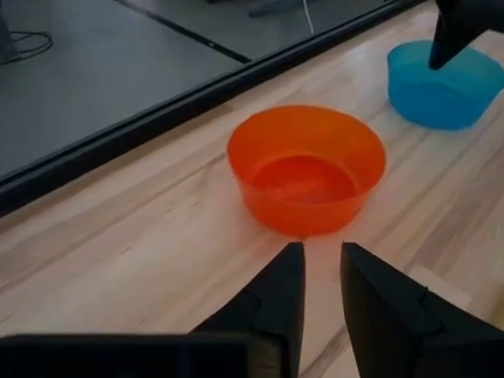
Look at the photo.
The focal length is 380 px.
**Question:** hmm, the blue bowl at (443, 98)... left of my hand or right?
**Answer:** right

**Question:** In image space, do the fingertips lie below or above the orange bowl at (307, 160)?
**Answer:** Below.

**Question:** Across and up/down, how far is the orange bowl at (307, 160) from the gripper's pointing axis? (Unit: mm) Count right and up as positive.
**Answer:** [4, -30]

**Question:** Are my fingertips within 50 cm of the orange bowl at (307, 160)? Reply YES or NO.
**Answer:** YES.

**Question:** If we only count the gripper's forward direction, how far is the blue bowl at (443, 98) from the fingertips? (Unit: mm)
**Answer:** 309

